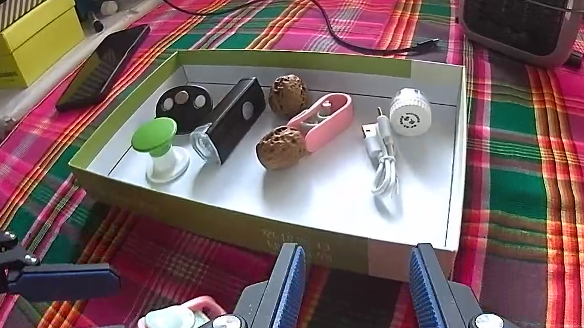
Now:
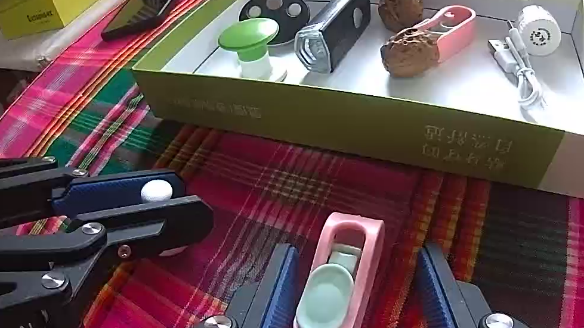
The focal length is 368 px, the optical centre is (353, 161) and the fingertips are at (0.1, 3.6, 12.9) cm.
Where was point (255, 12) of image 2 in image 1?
[168, 105]
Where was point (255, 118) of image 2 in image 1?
[156, 212]
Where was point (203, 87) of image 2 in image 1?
[116, 187]
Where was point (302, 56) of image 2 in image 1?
[199, 151]
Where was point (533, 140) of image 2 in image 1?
[347, 244]
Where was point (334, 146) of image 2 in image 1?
[211, 236]
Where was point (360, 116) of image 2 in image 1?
[218, 220]
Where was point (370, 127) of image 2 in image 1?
[228, 229]
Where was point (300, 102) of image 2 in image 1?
[178, 206]
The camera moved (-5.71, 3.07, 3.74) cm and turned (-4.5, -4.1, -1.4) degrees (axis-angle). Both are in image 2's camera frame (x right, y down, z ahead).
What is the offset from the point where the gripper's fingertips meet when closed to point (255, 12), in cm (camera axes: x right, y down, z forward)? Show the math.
Match in image 1: (168, 105)
Lens distortion: too large to triangulate
Depth ≈ 22.1 cm
Right of the camera ≈ -6.4 cm
Down from the camera ≈ -9.8 cm
Offset = (right, down, depth) − fingertips = (-6.4, -9.8, 22.1) − (0.1, 3.6, 12.9) = (-6.5, -13.4, 9.2) cm
Between the fingers? no
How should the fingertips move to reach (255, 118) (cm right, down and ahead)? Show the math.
Match in image 1: (156, 212)
Lens distortion: too large to triangulate
Depth ≈ 16.1 cm
Right of the camera = (x − centre x) × depth / focal length = (255 − 353) × 16.1 / 368 = -4.3 cm
Down from the camera = (y − centre y) × depth / focal length = (118 − 161) × 16.1 / 368 = -1.9 cm
Offset = (right, down, depth) − fingertips = (-4.3, -1.9, 16.1) − (0.1, 3.6, 12.9) = (-4.4, -5.5, 3.2) cm
Between the fingers? no
